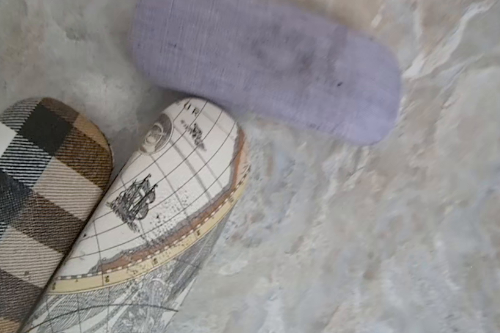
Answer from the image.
Question: Is the purple case located at (229,44) more than 2.7 cm wide, edge to edge?
Answer: Yep.

Question: Give the true size of the purple case located at (229,44) along its longest axis. Roughly is fine.
Answer: 16 cm.

Question: If I'm looking through this camera, how far away is the purple case located at (229,44)? Roughly is fine.
Answer: 22 cm.

